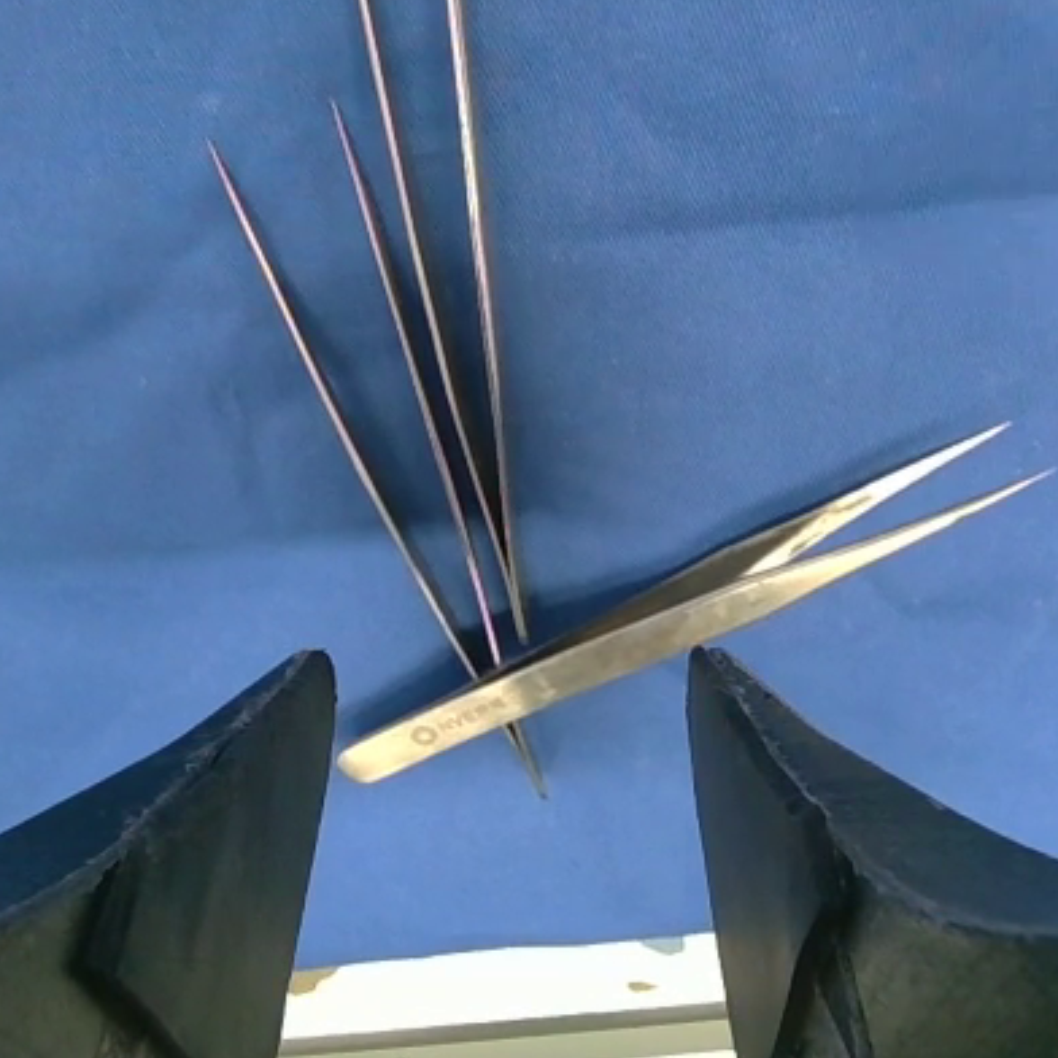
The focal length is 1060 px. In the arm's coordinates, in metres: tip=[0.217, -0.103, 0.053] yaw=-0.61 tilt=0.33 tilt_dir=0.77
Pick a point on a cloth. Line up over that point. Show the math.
Cloth: at (892, 144)
Going straight down, the gripper lands at: (507, 533)
Error right in the picture ≈ 0.057 m
Error up in the picture ≈ 0.063 m
Picture right, in the arm's axes = (cos(yaw), sin(yaw)) = (cos(-0.61), sin(-0.61)) = (0.820, -0.573)
Picture up, in the arm's axes = (-sin(yaw), cos(yaw)) = (0.573, 0.820)
Move = error right × picture right + error up × picture up = 0.057 × (0.820, -0.573) + 0.063 × (0.573, 0.820) = (0.083, 0.019) m
Target = tip + move = (0.217, -0.103) + (0.083, 0.019) = (0.300, -0.084) m
Distance to move = √(0.083² + 0.019²) = 0.085 m
Lined up to begin with (within 0.02 m)? 0.085 ≥ 0.02, so no
